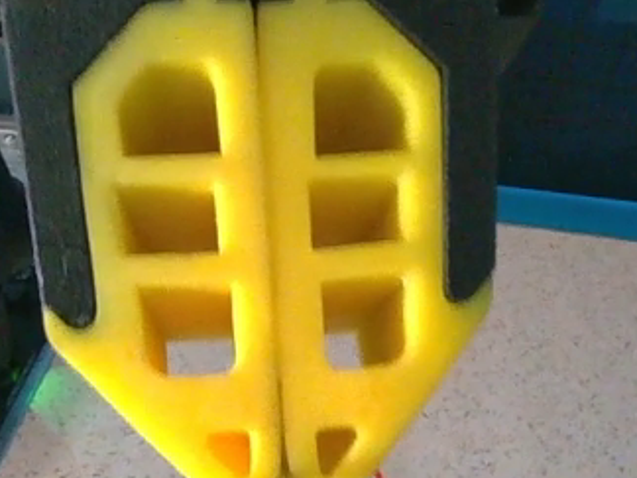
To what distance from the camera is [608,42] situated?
24.67 inches

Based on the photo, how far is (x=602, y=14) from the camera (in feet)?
2.018

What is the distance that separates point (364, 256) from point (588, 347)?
0.479 m

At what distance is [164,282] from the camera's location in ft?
0.274

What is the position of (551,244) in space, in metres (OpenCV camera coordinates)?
(0.183, 0.006, 0.621)

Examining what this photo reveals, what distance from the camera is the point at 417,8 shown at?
0.085 m

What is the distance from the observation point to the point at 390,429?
89mm

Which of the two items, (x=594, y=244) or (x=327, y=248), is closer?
(x=327, y=248)

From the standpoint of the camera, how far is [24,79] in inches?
3.16

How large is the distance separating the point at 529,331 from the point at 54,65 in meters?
0.492

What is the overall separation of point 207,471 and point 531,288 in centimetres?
51.5

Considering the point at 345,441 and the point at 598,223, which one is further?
the point at 598,223

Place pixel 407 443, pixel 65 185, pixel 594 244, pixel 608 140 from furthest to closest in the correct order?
pixel 608 140, pixel 594 244, pixel 407 443, pixel 65 185

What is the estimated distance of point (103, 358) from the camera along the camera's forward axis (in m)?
0.083

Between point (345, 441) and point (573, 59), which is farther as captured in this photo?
point (573, 59)

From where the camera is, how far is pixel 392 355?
0.299 feet

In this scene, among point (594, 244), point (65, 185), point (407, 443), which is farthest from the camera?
point (594, 244)

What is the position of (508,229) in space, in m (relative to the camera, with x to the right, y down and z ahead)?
(0.152, -0.007, 0.633)

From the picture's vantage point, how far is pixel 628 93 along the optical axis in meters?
0.649

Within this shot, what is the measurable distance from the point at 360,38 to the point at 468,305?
0.032 metres

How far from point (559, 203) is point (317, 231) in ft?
2.073

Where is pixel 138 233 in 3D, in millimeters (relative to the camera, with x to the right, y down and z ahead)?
(-21, -1, 88)
